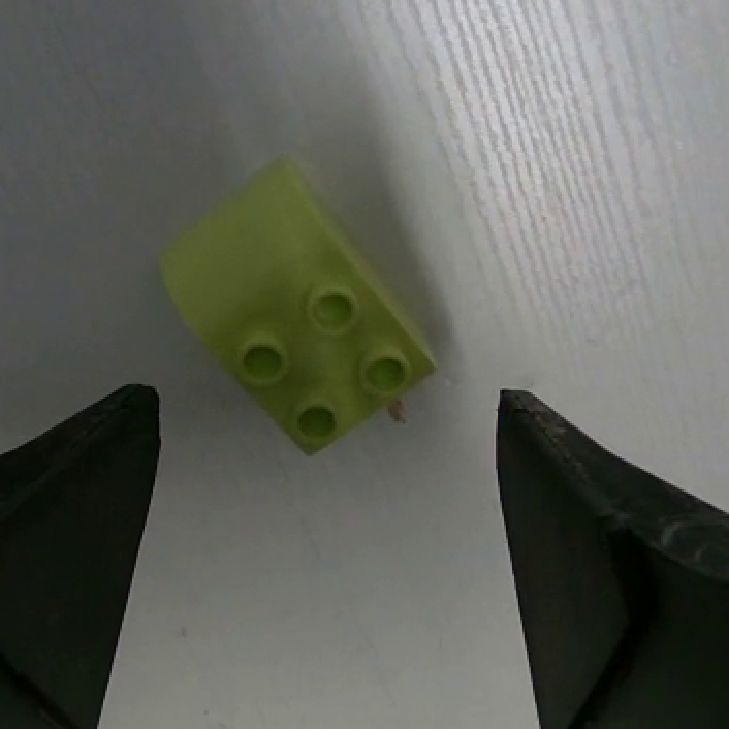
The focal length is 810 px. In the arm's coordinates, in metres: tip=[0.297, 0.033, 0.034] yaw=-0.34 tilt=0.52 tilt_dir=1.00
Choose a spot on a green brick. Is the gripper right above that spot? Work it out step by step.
Green brick: at (269, 281)
Spot straight below the gripper: (321, 395)
Offset right in the picture ≈ -0.009 m
Offset up in the picture ≈ 0.021 m
Picture right, in the arm's axes = (cos(yaw), sin(yaw)) = (cos(-0.34), sin(-0.34)) = (0.943, -0.333)
Picture up, in the arm's axes = (-sin(yaw), cos(yaw)) = (0.333, 0.943)
Move = offset right × picture right + offset up × picture up = -0.009 × (0.943, -0.333) + 0.021 × (0.333, 0.943) = (-0.001, 0.023) m
Goal = tip + move = (0.297, 0.033) + (-0.001, 0.023) = (0.296, 0.056) m
Distance to move = √((-0.001)² + 0.023²) = 0.023 m
Lined up (within 0.02 m)? 0.023 ≥ 0.02, so no
